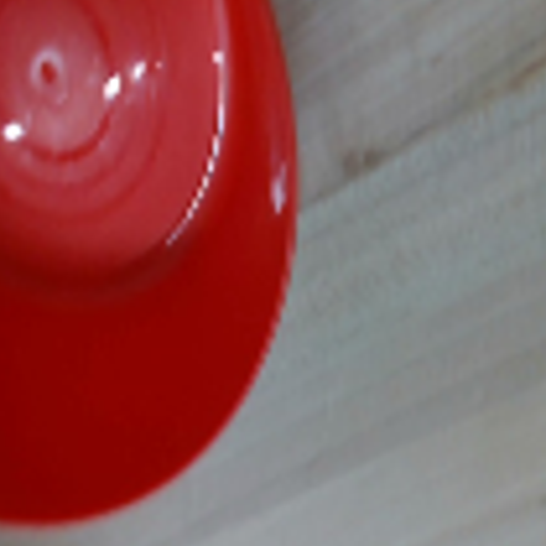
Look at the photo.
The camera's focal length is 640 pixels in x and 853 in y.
**closer to camera: point [75, 65] or point [325, 444]?**
point [75, 65]

**Camera-to-point [397, 491] range? Say it as you would aloud.**
two hundred five millimetres

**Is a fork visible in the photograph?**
No, none is visible.

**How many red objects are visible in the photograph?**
There is one red object visible.

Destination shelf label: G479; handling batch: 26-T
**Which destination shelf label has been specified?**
The specified destination shelf label is G479.

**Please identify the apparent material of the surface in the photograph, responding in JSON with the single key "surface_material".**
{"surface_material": "wood"}

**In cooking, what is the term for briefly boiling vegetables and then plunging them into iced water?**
Blanching.

**Quick one: depth of point [23, 101]? Say it as you would aloud.**
one hundred fifty-four millimetres

**Depth of the bowl at [85, 205] from the viewer? Say it as you would aloud.**
one hundred sixty-one millimetres

